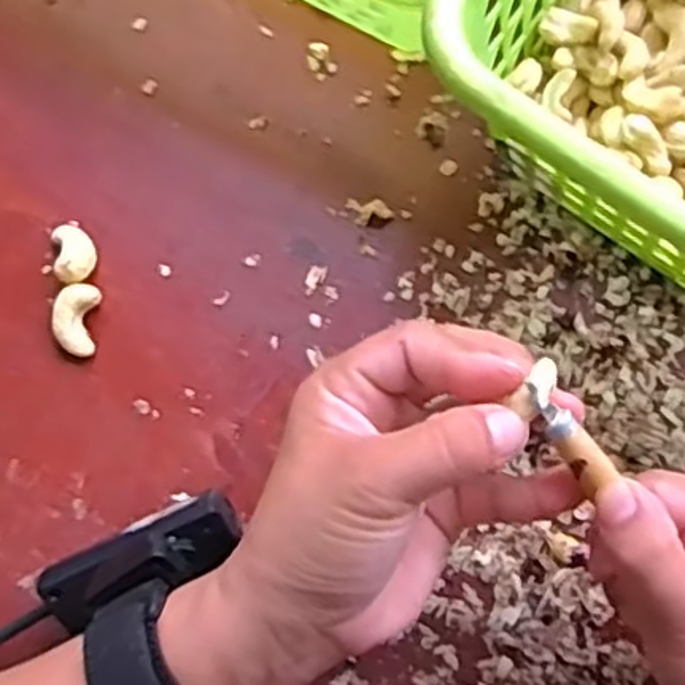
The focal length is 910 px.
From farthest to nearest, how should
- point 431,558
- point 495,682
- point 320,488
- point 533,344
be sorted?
point 533,344, point 495,682, point 431,558, point 320,488

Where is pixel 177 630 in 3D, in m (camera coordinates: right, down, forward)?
(-0.051, 0.088, 0.277)

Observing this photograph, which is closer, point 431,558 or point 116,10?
point 431,558

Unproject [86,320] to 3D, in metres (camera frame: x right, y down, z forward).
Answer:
(-0.105, -0.008, 0.387)

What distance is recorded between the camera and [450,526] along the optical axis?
0.973ft

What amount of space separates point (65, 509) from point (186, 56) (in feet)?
0.686

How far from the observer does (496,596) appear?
34.2cm

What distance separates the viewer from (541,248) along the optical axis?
389mm

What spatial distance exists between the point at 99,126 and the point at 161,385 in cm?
12.5

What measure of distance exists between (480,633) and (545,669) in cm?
2.8

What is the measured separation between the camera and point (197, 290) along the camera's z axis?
392 millimetres

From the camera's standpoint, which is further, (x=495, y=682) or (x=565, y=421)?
(x=495, y=682)

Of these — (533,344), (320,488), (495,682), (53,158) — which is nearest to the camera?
(320,488)

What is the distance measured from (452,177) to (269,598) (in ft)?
0.701

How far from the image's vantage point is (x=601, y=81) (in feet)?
1.237

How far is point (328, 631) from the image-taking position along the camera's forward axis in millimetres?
272

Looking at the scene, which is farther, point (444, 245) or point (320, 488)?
point (444, 245)

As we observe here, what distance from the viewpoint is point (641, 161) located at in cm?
36.3

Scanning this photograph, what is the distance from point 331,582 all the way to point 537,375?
3.39 inches

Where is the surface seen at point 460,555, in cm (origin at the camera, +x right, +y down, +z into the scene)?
(4.6, 8.4, 35.0)

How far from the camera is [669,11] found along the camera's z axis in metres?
0.372

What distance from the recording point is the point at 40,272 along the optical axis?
1.309ft

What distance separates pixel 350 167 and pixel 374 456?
185mm
